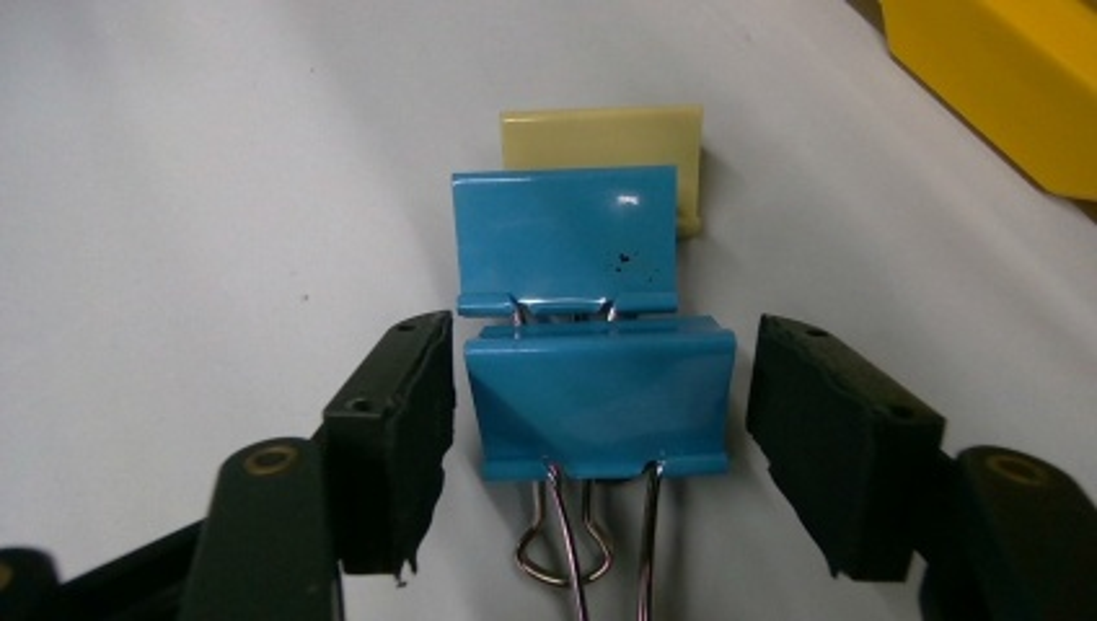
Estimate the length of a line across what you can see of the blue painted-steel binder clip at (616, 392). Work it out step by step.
Physical span ≈ 3.9 cm
Opposite edges: (473, 399), (729, 387)
Span in pixels = √((729 - 473)² + (399 - 387)²) = 256 px
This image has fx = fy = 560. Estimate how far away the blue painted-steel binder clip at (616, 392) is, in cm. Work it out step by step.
Depth = focal length × physical span / span in pixels = 560 × 3.9 / 256 = 8.5 cm
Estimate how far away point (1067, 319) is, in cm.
11.2
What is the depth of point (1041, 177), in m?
0.12
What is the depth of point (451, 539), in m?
0.11
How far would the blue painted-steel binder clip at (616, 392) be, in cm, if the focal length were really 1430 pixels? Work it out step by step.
Depth = focal length × physical span / span in pixels = 1430 × 3.9 / 256 = 21.8 cm
